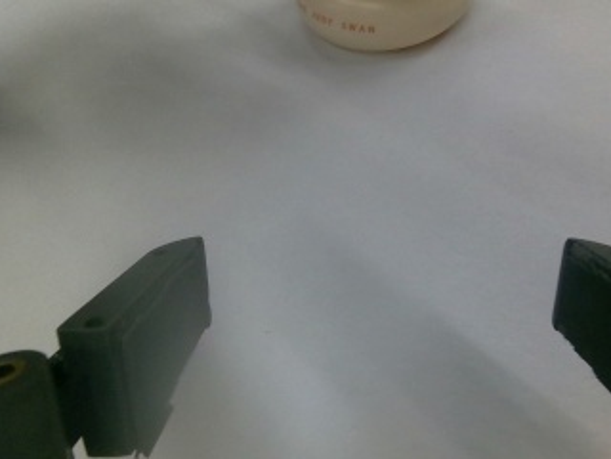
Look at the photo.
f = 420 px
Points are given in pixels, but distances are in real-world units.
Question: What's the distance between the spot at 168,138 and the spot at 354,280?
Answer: Around 12.7 cm

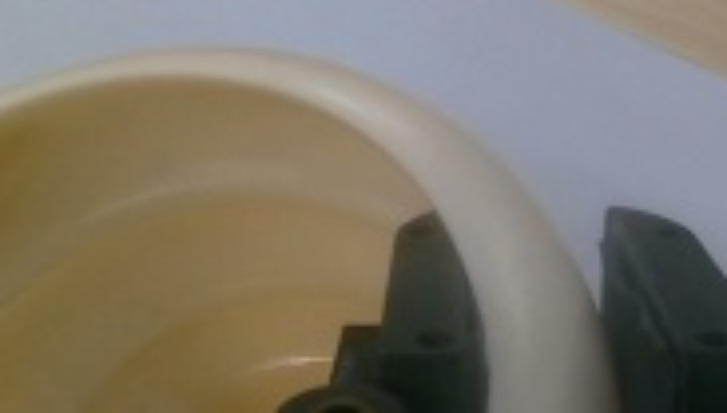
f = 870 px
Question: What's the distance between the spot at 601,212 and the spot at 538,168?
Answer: Around 2.5 cm

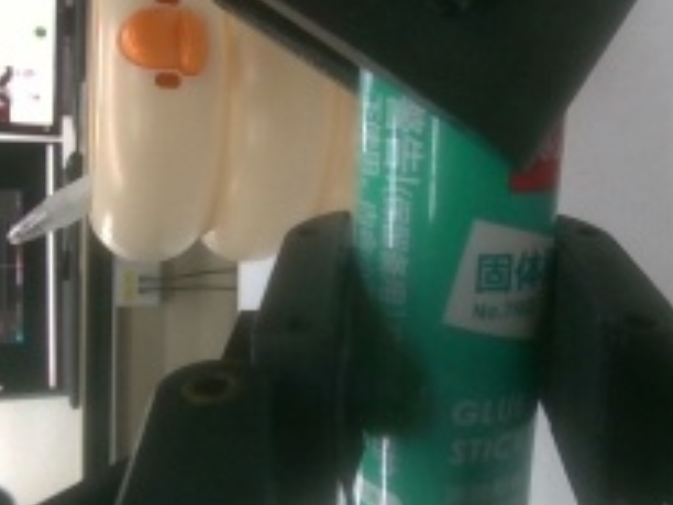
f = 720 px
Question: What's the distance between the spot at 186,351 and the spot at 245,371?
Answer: Around 150.4 cm

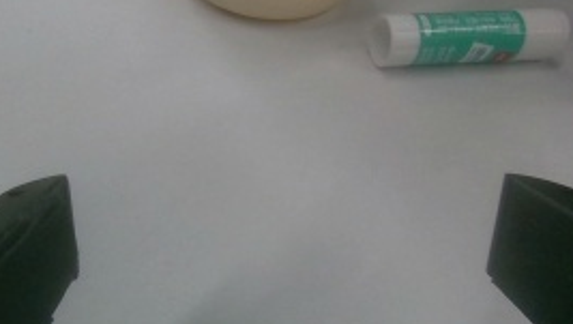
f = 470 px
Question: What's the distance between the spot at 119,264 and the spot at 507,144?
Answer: Around 17.1 cm

